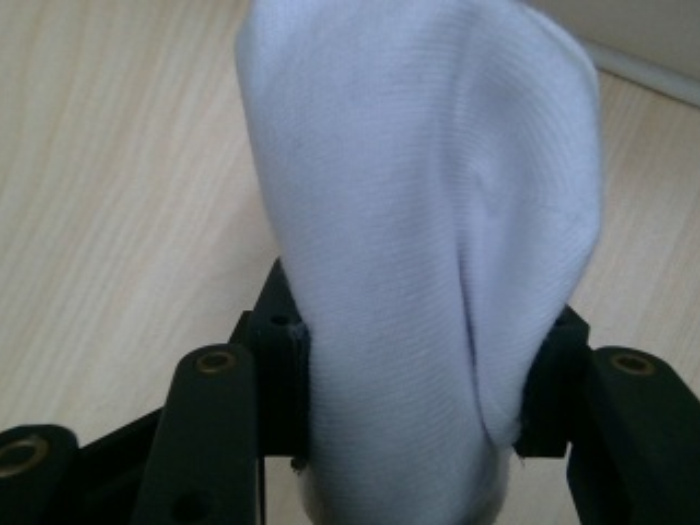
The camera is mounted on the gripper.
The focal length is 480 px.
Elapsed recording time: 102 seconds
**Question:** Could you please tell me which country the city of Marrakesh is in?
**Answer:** Marrakesh is in Morocco.

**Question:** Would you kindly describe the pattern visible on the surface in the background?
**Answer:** The surface has a pale wood-grain pattern with fine streaks.

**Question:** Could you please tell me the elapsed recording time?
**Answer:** 102 seconds

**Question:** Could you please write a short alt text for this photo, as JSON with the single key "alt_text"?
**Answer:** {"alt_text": "A pale item held between the black jaws of a gripper, seen from above."}

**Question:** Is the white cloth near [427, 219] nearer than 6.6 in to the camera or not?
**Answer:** yes

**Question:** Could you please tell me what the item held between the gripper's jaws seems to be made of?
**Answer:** It seems to be made of a soft knitted fabric.

